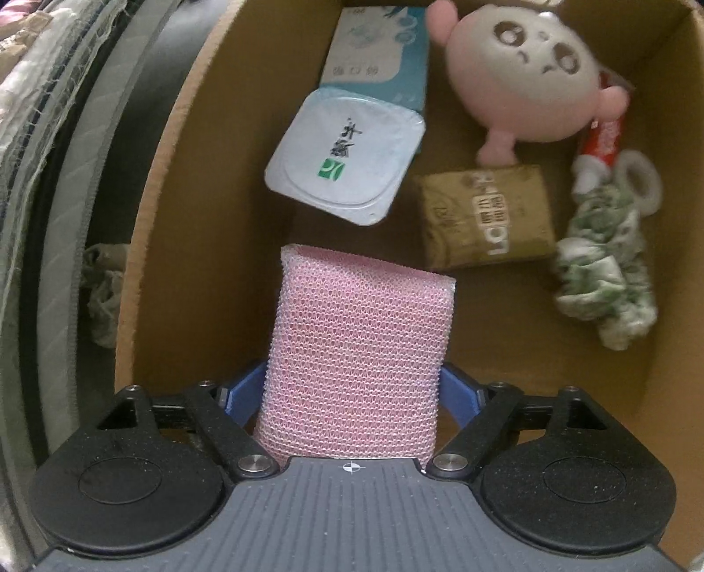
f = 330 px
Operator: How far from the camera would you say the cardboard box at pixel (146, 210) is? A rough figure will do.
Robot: About 9cm.
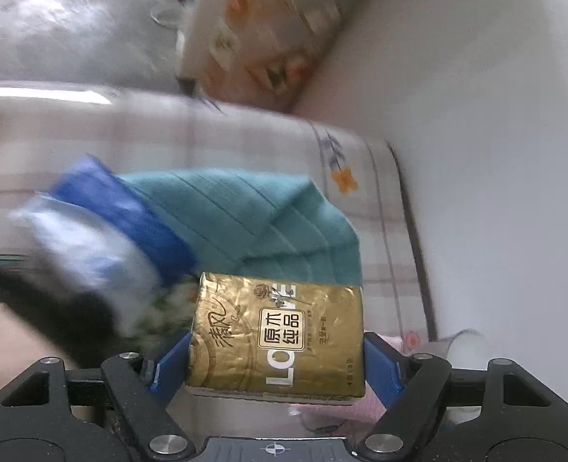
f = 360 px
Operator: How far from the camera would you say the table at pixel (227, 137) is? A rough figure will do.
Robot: About 36cm.
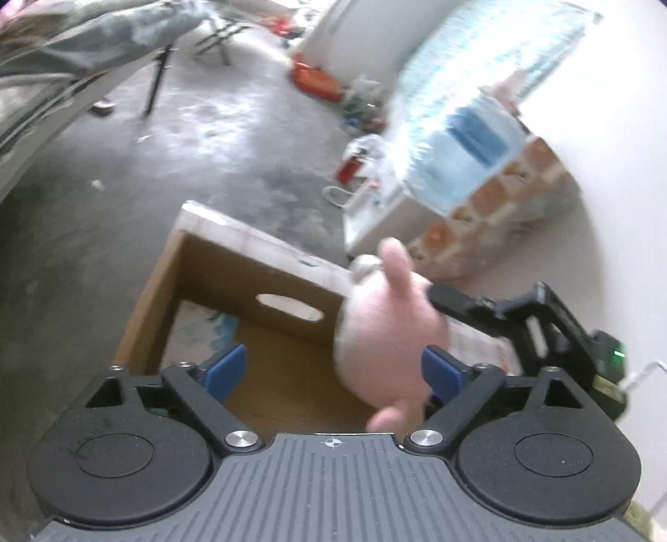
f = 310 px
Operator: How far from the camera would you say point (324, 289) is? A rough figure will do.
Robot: About 31cm.
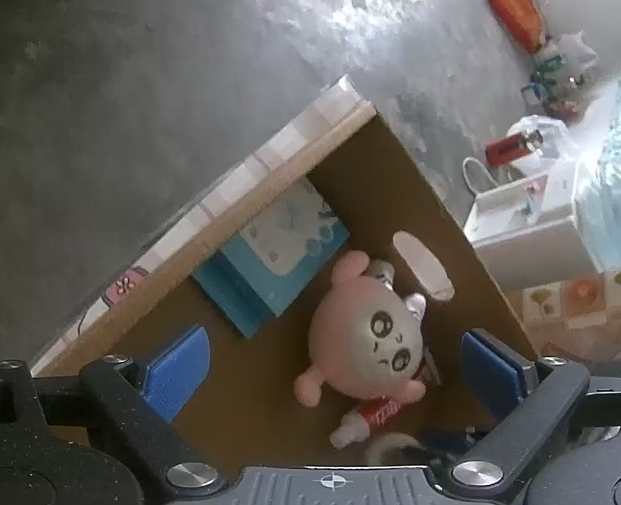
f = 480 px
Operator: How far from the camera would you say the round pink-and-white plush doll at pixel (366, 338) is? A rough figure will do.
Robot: About 33cm.
